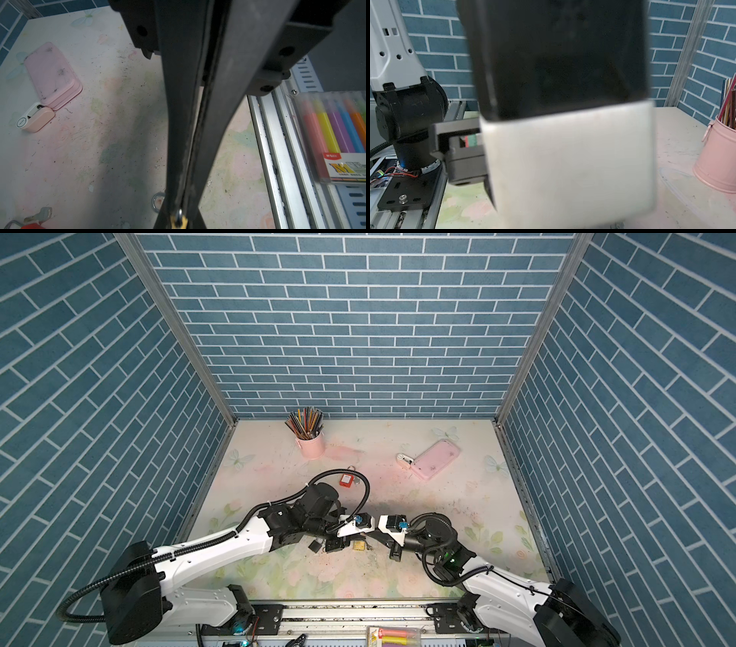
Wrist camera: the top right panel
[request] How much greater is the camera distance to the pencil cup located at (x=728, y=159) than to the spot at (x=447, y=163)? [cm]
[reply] Approximately 29.2 cm.
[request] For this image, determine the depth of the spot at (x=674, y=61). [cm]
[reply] Roughly 80.4 cm.
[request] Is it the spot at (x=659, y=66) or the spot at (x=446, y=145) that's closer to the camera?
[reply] That would be the spot at (x=446, y=145).
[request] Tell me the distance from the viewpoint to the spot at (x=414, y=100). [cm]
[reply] That's 33.2 cm.
